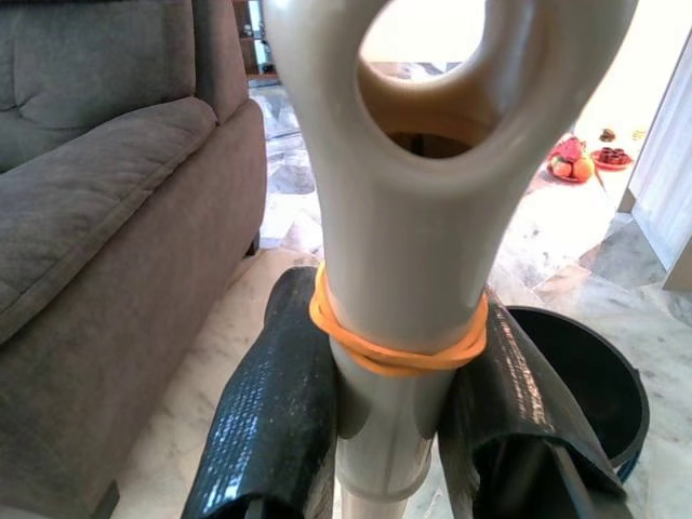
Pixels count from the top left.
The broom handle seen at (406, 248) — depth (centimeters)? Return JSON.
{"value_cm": 6.7}

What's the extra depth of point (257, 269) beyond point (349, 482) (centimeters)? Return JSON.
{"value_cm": 126.3}

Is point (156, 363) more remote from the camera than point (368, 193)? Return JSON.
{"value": true}

